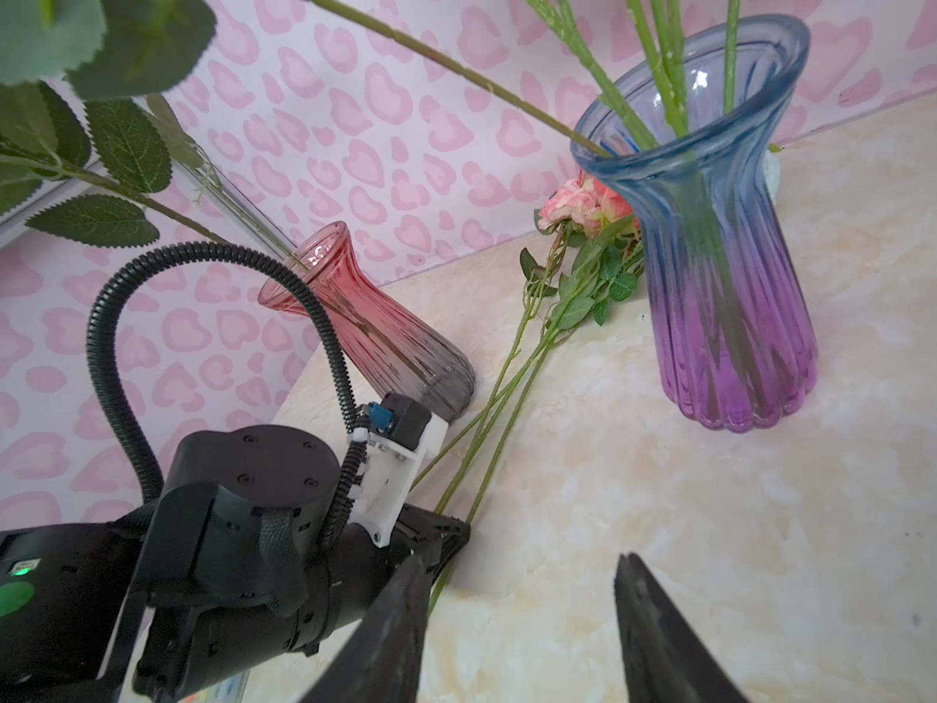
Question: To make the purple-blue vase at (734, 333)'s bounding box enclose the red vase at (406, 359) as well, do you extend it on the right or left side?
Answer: left

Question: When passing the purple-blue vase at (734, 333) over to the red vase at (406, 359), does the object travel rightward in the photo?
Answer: no

